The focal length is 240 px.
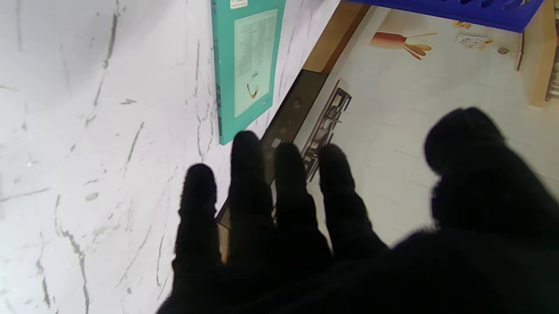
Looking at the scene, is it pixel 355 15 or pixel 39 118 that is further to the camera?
pixel 355 15

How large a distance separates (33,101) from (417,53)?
1.013m

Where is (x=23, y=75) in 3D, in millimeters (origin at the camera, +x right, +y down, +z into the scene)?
(-139, -46, 130)

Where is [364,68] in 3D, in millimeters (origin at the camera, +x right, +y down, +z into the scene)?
(320, -311, 828)

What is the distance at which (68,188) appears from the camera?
0.582 feet

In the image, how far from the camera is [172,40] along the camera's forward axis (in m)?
0.220

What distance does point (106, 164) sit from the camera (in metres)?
0.200

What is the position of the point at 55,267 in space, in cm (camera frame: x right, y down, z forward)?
(-17.5, 8.9, 18.9)

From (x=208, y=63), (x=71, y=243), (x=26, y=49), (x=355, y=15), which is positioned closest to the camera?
(x=26, y=49)

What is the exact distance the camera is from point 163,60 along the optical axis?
0.218 m

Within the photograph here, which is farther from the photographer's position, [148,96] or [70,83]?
[148,96]

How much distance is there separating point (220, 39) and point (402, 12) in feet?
3.187

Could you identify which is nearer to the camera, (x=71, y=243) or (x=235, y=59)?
(x=71, y=243)

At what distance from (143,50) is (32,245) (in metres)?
0.167

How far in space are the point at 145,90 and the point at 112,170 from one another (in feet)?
0.250

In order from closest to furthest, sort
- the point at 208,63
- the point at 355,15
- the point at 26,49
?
the point at 26,49, the point at 208,63, the point at 355,15

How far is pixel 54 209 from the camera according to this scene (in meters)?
0.173

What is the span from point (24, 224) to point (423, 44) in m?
1.091

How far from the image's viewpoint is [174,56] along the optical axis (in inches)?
9.01

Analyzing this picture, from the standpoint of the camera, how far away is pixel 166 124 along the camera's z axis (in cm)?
25.2

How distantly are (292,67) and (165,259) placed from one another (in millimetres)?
485

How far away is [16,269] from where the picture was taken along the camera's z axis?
0.526ft

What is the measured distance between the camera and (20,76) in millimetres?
129
